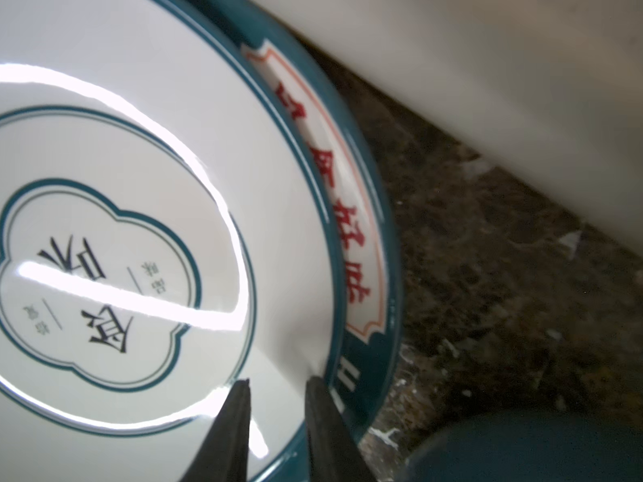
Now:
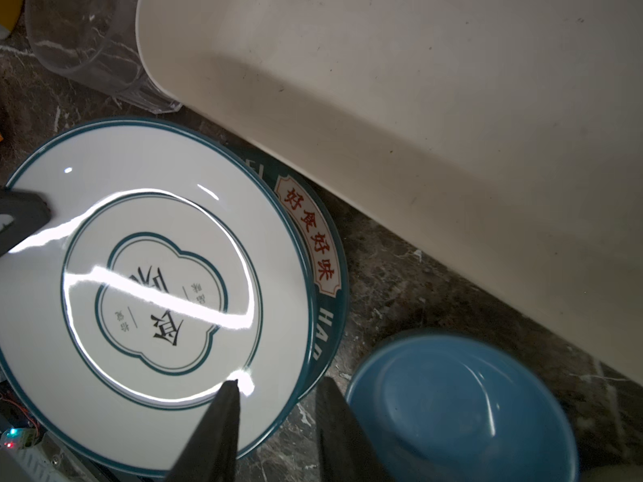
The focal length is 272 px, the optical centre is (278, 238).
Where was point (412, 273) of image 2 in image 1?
[544, 281]
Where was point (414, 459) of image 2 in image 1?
out of view
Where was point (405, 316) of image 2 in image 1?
[507, 359]
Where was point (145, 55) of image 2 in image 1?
out of view
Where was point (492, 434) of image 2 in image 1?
out of view
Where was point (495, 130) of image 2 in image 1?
out of view
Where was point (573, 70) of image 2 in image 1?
out of view
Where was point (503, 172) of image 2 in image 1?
out of view
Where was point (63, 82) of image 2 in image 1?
out of view
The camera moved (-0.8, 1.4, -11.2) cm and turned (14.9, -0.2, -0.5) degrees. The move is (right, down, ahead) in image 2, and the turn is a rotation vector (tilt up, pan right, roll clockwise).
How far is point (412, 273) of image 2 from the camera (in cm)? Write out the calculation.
In image 1: (544, 281)
Lens distortion: small
Corrected for the turn = (544, 281) rotated by (-14.9, 0.2, 0.5) degrees = (567, 361)
Disparity in x = 567 − 412 = 155 px
Pixels from centre = 567 − 278 = 289 px
Depth = (focal length × move right − pixels from centre × move ahead) ÷ disparity = (272 × (-0.8) − 289 × (-11.2)) ÷ 155 = (-217.6 − (-3236.8)) ÷ 155 = 3019.2 ÷ 155 = 19.5 cm
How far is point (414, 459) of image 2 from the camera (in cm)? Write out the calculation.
In image 1: out of view, so can't triangulate
Depth by eye ≈ 18.4 cm
